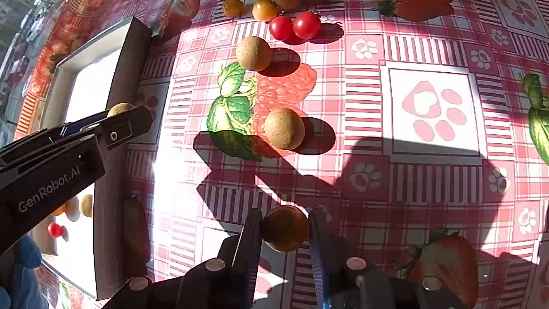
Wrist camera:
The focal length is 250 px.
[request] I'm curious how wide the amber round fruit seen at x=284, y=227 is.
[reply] 23 mm
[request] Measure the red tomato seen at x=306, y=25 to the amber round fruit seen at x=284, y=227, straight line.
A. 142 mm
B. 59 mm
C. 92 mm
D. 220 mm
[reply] A
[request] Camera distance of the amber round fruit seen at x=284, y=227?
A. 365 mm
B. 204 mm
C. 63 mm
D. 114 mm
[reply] D
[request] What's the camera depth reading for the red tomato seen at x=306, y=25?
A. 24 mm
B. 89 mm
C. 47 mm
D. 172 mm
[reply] D
